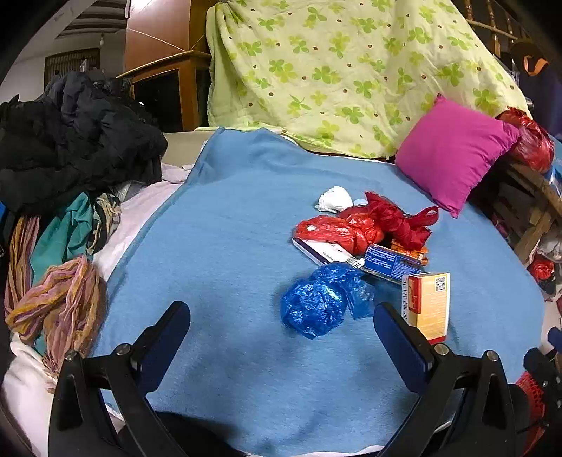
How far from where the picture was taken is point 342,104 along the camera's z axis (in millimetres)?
807

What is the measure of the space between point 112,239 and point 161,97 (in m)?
0.767

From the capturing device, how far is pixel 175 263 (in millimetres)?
312

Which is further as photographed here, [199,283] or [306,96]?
[306,96]

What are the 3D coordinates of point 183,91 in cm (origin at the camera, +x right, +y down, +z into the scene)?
(-42.7, -65.5, 70.5)

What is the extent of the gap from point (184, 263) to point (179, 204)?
19.6cm

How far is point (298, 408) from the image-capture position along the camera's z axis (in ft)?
0.567

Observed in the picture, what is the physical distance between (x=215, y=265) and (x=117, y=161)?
378mm

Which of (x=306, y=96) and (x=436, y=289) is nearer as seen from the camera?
(x=436, y=289)

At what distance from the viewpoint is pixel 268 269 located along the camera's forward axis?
12.25 inches

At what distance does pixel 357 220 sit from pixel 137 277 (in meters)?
0.353

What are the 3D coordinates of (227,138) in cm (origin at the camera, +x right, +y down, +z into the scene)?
(-16.8, -32.7, 61.8)

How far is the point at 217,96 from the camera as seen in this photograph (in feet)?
2.798

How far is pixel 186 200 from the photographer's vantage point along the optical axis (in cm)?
45.8

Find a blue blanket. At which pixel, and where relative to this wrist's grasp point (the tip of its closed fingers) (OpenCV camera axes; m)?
(218, 246), offset (-0.102, -0.026, 0.214)

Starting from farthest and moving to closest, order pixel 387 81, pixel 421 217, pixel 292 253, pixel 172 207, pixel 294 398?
pixel 387 81 → pixel 172 207 → pixel 292 253 → pixel 421 217 → pixel 294 398

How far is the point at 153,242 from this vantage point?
0.348 m

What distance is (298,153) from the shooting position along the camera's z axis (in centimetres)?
66.0
